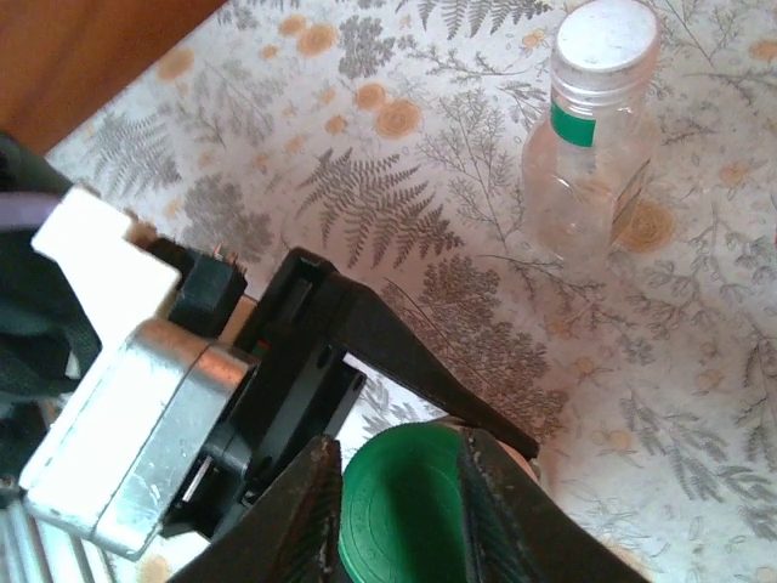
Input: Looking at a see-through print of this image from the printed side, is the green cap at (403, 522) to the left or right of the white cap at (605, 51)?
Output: Left.
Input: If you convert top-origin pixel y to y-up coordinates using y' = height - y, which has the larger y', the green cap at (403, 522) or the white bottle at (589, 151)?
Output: The white bottle.
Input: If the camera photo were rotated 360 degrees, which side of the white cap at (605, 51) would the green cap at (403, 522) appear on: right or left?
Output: Left.
